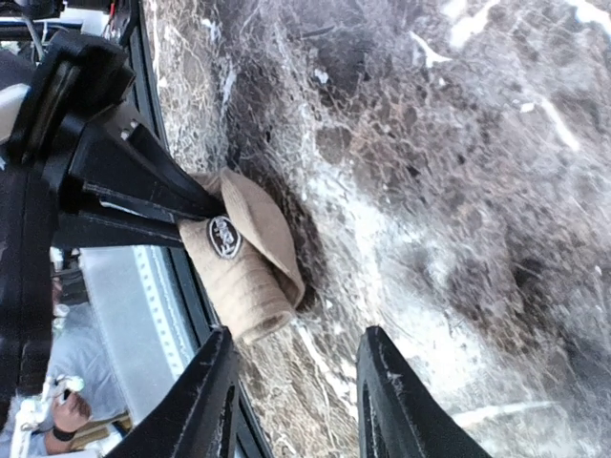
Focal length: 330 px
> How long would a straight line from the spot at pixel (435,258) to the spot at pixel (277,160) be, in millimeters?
I get 82 millimeters.
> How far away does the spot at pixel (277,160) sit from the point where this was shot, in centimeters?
14.7 centimeters.
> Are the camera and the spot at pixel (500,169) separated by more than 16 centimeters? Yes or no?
No.
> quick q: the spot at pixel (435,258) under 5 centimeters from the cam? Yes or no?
No.
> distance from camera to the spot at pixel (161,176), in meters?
The camera is 0.120 meters from the spot at pixel (161,176).
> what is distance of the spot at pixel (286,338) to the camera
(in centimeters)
16.0 centimeters from the camera.
